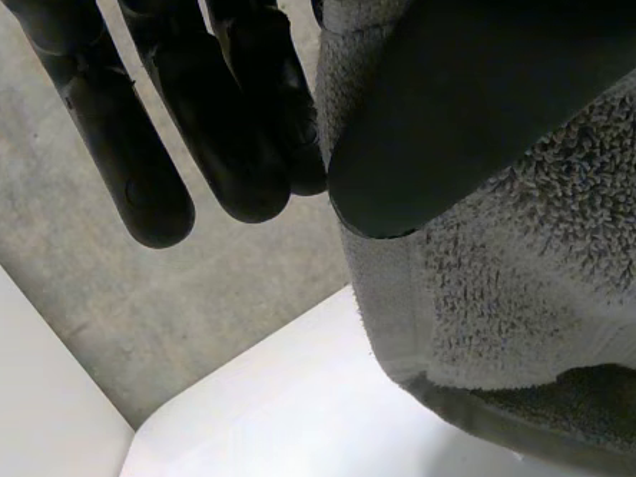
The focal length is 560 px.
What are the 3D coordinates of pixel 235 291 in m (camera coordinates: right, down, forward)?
(-0.101, 0.065, 0.691)

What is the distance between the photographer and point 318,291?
70.1 cm

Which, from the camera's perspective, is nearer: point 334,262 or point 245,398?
point 245,398

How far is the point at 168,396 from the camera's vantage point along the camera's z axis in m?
0.707

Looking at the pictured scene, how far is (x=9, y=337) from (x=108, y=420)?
0.505 ft

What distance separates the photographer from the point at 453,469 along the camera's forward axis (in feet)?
1.035

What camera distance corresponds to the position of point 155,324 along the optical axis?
68.9cm

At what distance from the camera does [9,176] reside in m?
0.634

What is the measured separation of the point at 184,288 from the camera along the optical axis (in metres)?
0.684

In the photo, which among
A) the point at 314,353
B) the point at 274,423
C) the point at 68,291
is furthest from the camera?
the point at 68,291

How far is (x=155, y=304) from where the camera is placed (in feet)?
2.244

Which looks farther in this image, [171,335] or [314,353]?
[171,335]

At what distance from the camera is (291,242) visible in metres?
0.686

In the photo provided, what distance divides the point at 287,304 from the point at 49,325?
28.6 centimetres

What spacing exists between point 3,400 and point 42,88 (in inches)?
13.11

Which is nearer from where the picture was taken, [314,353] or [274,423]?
[274,423]

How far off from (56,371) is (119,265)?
135 mm

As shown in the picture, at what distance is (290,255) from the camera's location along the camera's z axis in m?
0.690

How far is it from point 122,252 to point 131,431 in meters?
0.219

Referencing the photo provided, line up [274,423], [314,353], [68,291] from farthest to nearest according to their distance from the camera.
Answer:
[68,291], [314,353], [274,423]

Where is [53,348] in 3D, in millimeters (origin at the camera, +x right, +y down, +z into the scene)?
(-301, 125, 640)

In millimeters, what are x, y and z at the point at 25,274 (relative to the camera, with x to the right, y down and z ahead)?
(-344, 42, 659)

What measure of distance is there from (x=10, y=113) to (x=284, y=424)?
0.454 meters
